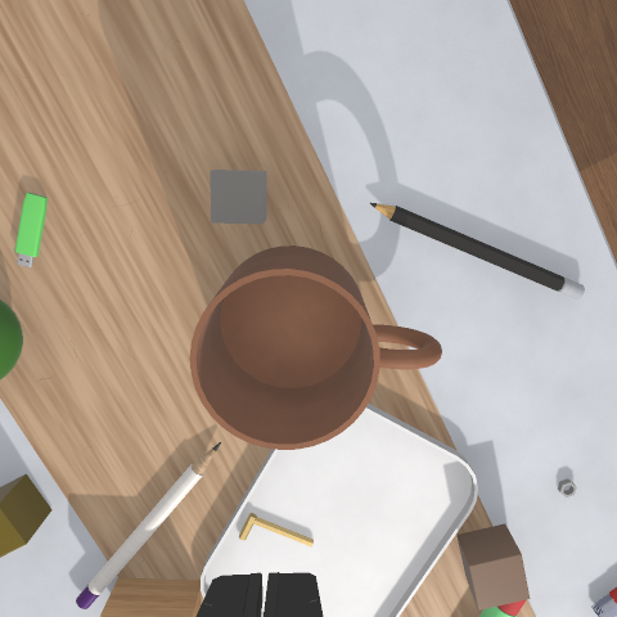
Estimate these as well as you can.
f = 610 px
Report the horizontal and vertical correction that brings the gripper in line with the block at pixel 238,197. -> left: 0.032 m, then up: 0.056 m
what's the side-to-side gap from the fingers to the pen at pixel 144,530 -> left: 0.100 m
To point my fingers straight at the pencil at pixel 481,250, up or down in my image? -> up
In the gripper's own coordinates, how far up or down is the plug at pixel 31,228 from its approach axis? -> up: 0.038 m
